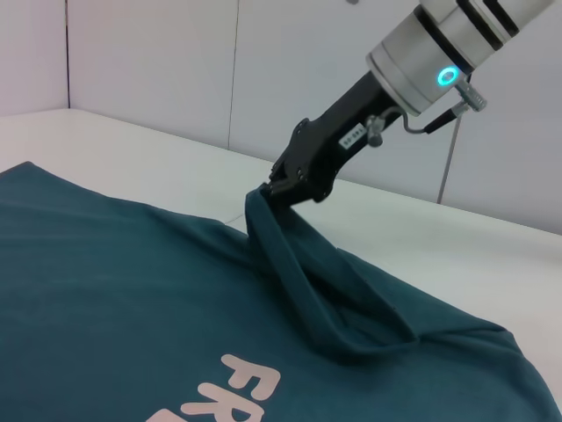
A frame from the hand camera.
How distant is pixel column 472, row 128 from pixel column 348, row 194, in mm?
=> 199
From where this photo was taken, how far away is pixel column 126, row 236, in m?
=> 0.574
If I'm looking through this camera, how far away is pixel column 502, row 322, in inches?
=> 19.9
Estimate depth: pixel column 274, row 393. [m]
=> 0.371
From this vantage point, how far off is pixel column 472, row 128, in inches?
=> 30.3
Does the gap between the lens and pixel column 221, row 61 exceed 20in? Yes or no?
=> yes
